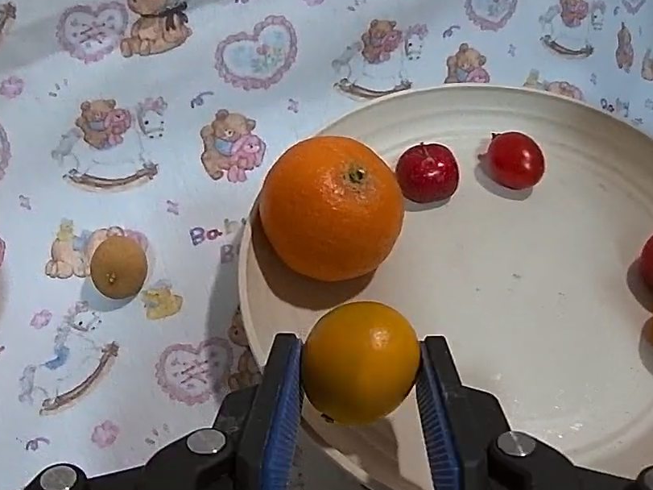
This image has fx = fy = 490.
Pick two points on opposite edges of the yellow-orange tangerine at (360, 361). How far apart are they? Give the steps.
Actual span: about 2.9 cm
Edge pixels: (360, 301), (360, 425)
Span in the image = 425 - 301 = 124 px
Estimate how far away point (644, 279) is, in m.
0.17
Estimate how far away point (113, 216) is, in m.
0.20
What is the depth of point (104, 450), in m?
0.14
